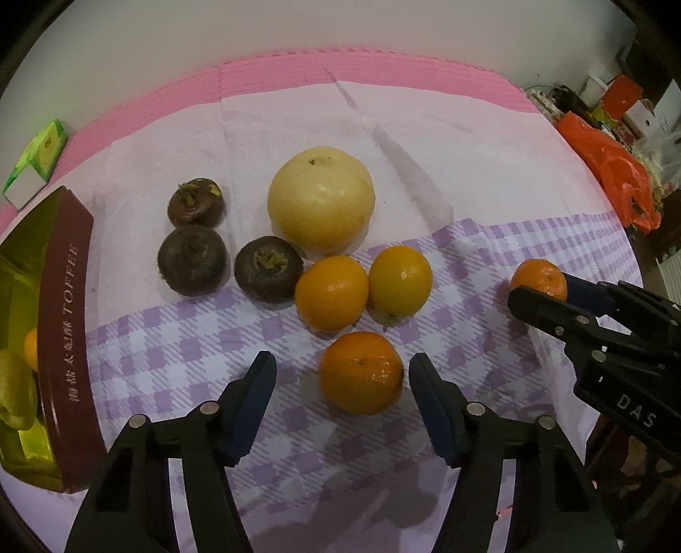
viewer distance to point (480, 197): 0.200 metres.
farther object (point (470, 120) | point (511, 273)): Point (470, 120).
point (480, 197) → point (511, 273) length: 0.074 metres.
